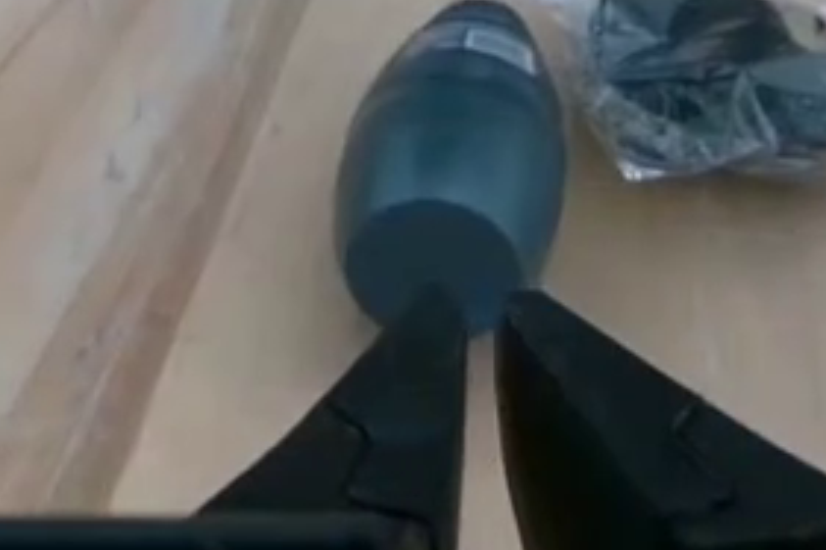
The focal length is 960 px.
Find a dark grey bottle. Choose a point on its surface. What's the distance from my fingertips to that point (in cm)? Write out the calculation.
Where the fingertips would meet: pixel (473, 327), depth: about 10.9 cm
Dark grey bottle: pixel (451, 172), depth: about 16.1 cm
Ahead = object depth - fingertip depth = 16.1 - 10.9 = 5.2 cm
Right of the fingertips: about 0.1 cm
Down from the fingertips: about -1.7 cm
Straight-line distance = sqrt(ahead^2 + right^2 + down^2) = sqrt(5.2^2 + 0.1^2 + (-1.7)^2) = 5.5 cm
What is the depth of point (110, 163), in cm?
22.6
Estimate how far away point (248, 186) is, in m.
0.222
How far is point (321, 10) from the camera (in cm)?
28.0
